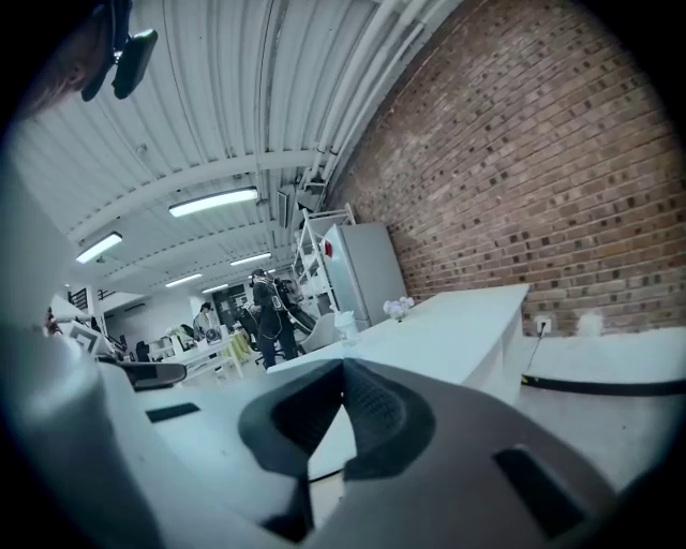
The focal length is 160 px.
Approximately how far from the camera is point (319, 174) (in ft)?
7.087

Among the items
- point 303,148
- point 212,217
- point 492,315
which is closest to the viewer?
point 492,315

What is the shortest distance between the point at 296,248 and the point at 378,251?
262.6 centimetres

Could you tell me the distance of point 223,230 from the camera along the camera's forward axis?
3.158m

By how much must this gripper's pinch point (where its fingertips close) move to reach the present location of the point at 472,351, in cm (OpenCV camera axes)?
(38.0, 16.1, 26.7)

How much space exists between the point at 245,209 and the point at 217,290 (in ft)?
9.630

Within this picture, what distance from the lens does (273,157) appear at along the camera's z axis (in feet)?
5.801

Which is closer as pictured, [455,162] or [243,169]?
[455,162]

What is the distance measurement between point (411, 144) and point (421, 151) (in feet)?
0.459

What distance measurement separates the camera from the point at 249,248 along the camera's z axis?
4.466m

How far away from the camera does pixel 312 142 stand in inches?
72.11

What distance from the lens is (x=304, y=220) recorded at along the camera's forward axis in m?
1.962

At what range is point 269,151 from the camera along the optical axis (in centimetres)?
175.2

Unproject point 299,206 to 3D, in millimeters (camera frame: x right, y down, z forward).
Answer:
(-721, -1165, 2471)

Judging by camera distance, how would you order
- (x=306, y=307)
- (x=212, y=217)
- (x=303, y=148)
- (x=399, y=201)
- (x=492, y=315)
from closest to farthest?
(x=492, y=315), (x=399, y=201), (x=303, y=148), (x=212, y=217), (x=306, y=307)

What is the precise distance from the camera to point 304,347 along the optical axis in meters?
1.383

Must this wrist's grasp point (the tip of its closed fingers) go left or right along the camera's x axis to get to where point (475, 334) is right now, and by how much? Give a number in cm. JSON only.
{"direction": "right", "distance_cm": 45.6}

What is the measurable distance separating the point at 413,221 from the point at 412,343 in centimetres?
114.5

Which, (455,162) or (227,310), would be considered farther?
(227,310)

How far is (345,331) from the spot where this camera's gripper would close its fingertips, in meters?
0.643

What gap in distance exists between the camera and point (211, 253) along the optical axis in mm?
3789

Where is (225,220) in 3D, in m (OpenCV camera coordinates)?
(-2.472, -1.200, 2.847)

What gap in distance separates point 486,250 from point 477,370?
0.904 m

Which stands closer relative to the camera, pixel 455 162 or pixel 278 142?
pixel 455 162

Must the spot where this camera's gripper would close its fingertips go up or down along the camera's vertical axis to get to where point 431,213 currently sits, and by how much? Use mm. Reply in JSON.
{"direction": "up", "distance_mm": 565}

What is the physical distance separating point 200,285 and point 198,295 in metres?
0.379

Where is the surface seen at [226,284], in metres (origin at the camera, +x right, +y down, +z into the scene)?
(-3.555, 0.217, 4.295)
